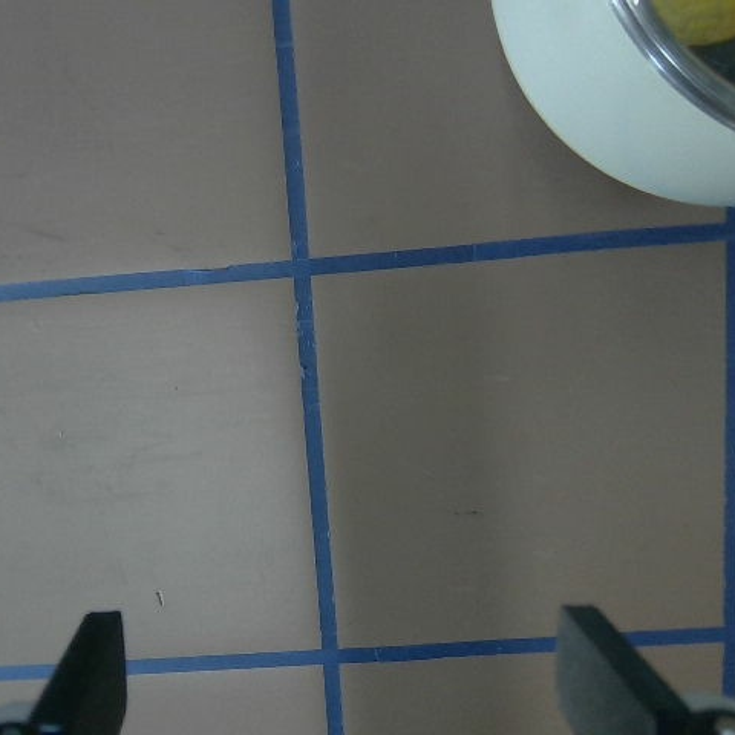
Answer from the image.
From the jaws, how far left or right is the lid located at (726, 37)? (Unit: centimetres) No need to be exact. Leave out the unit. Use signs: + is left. -19
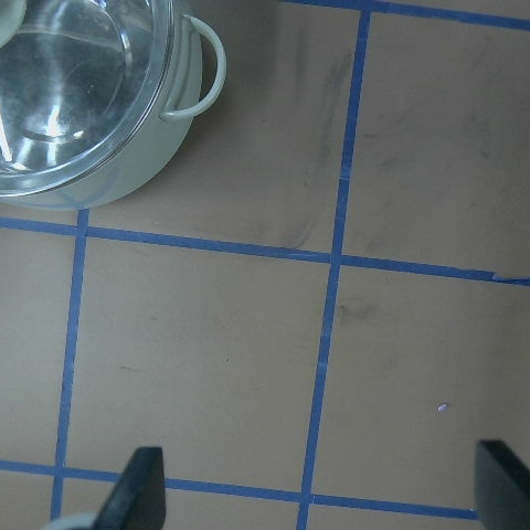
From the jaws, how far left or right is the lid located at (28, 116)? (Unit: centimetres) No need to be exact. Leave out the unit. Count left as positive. 21
